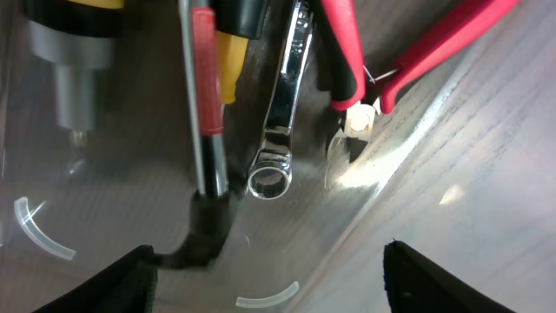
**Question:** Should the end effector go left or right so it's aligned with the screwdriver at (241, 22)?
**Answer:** That's left.

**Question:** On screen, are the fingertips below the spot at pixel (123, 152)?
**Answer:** Yes.

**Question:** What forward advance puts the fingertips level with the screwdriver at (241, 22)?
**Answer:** 0.028 m or so.

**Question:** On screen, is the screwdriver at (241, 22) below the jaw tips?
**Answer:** No.

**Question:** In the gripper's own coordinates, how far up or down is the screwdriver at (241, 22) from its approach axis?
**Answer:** Move 0.071 m up.

